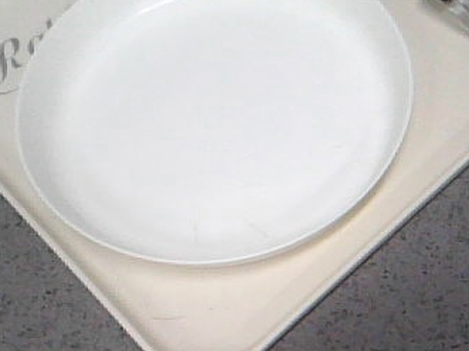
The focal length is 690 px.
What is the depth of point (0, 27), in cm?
37.4
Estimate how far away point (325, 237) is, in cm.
31.1
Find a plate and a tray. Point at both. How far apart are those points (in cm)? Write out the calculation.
Plate: pixel (210, 115), depth ≈ 34.0 cm
Tray: pixel (203, 320), depth ≈ 29.6 cm
Offset across the image ≈ 9.8 cm
Depth offset = 34.0 − 29.6 = 4.4 cm
Total distance = √(offset across the image² + depth offset²) = √(9.8² + 4.4²) = 10.7 cm
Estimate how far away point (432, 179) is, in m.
0.320
